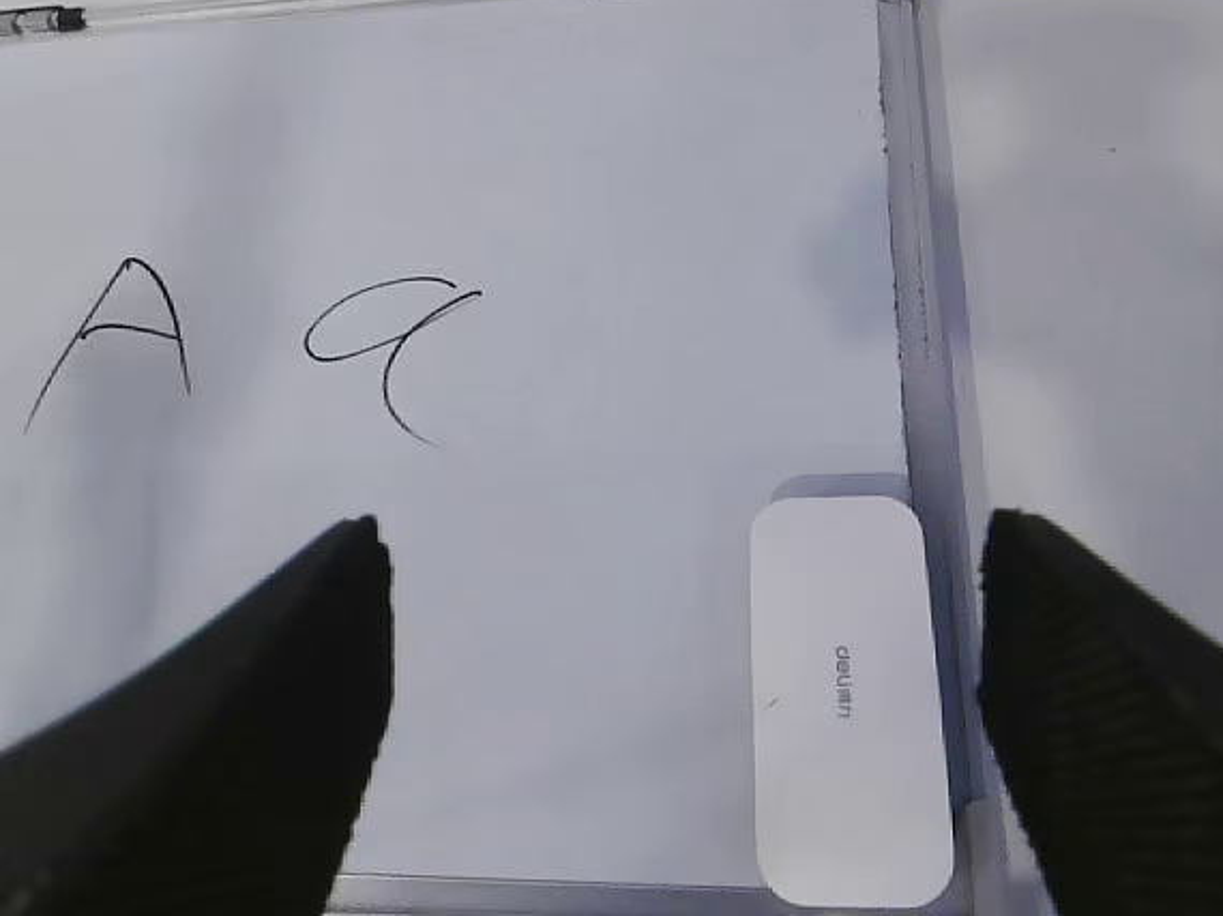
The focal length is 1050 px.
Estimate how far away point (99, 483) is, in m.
0.455
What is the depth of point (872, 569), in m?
0.374
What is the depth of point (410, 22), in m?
0.549
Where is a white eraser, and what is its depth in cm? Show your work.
Pixel: (850, 781)
Opposite edges: (753, 705), (937, 701)
Size in pixels = √((937 - 753)² + (705 - 701)²) = 184 px
True size ≈ 6.1 cm
Depth = focal length · true size / size in pixels = 1050 · 6.1 / 184 = 34.8 cm
